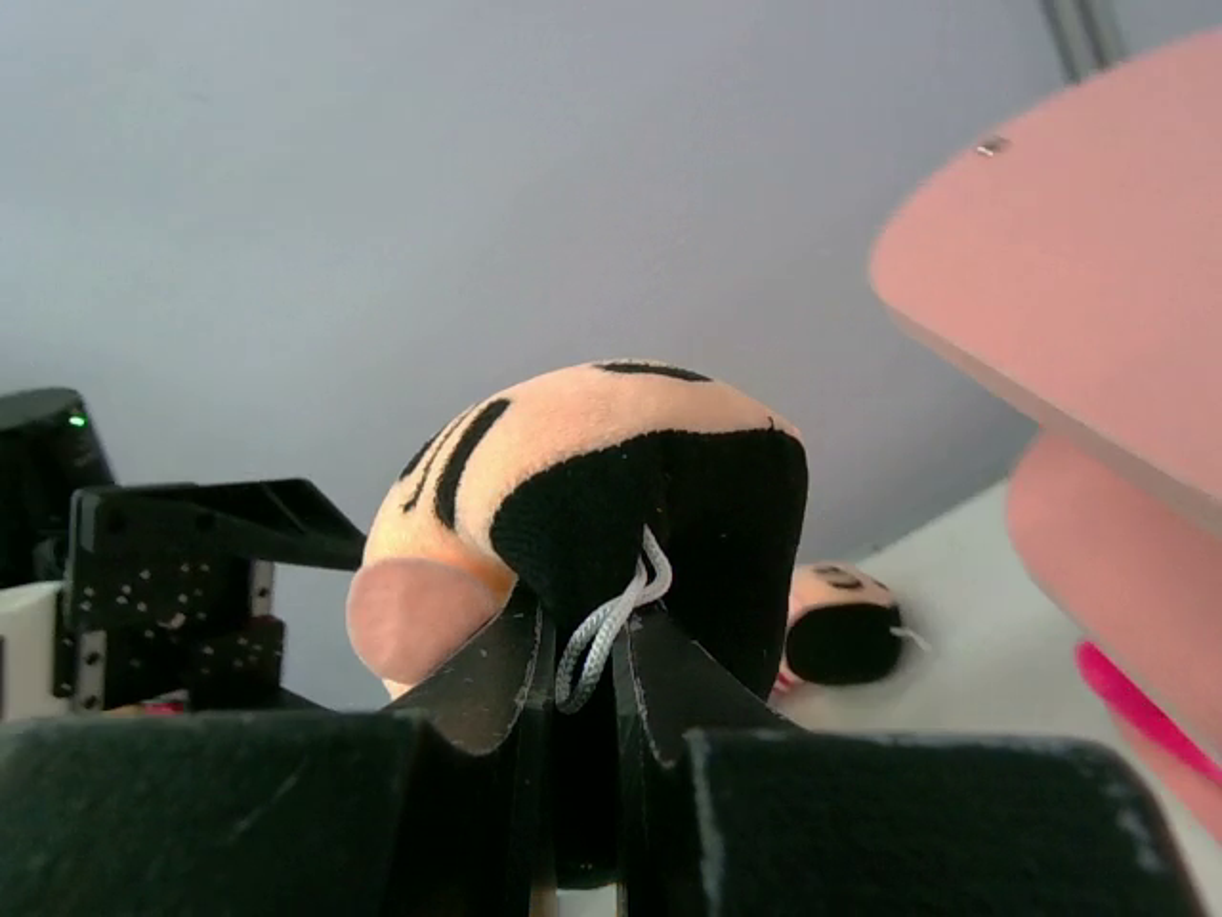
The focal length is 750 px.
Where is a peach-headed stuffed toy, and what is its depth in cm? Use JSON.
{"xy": [613, 488], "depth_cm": 11.7}
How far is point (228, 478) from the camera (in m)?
0.717
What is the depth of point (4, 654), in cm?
29.5
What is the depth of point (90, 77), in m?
0.552
